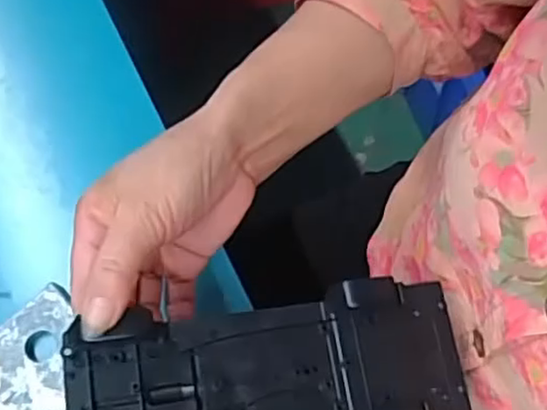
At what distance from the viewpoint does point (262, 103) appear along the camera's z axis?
350mm

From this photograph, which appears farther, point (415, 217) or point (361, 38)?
point (415, 217)

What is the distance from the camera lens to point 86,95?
462 mm

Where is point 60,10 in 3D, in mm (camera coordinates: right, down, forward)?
(-153, -139, 486)

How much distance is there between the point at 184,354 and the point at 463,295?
0.16 m

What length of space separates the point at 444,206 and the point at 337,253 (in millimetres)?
268

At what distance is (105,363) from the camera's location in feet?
1.02

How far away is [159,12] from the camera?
4.623ft

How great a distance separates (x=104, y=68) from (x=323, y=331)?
251 millimetres

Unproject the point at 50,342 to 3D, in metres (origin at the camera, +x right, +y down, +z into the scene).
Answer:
(-0.131, 0.081, 0.391)

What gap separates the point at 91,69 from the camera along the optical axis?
47.1 cm

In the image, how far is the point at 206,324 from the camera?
0.33 metres

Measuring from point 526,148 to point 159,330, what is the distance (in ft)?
0.62

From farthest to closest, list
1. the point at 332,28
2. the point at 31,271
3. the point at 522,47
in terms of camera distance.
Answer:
the point at 31,271 → the point at 332,28 → the point at 522,47

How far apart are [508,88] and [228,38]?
1.26 metres

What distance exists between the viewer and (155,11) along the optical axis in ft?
4.62

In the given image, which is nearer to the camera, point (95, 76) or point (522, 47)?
point (522, 47)

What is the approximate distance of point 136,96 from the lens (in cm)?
45.3

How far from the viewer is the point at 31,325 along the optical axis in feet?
1.29

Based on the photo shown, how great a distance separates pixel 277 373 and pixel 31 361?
0.507 ft

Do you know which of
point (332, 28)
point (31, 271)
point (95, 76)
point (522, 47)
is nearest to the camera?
point (522, 47)

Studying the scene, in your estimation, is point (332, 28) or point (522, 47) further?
point (332, 28)

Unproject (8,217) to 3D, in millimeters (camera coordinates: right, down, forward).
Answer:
(-169, 8, 429)
